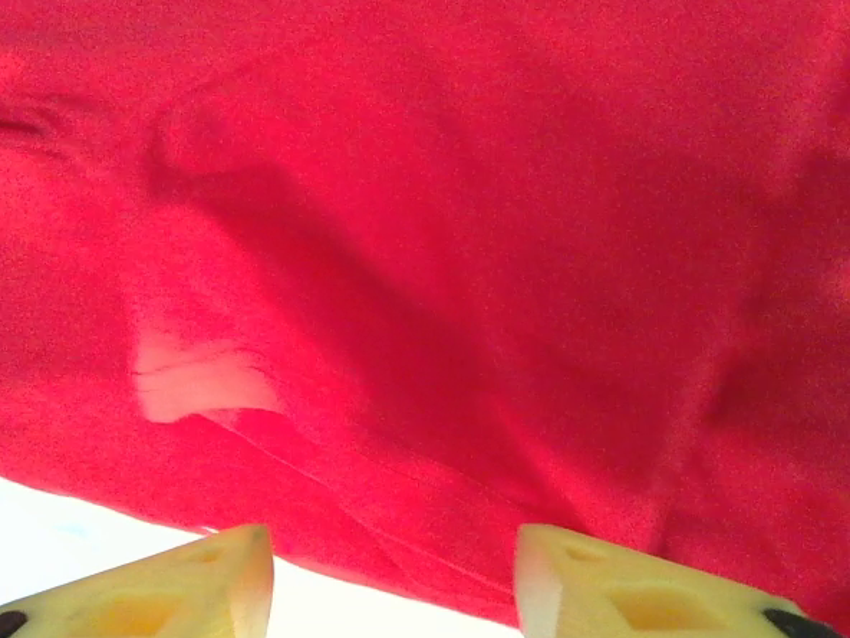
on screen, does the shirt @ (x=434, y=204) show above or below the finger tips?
above
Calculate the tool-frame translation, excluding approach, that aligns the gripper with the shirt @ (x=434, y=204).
0.5 in right, 1.4 in up
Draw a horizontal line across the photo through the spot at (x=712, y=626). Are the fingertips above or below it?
above
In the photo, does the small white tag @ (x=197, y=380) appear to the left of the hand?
yes
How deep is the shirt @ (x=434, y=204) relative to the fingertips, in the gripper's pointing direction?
3.8 in
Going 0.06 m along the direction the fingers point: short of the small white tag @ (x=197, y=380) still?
yes
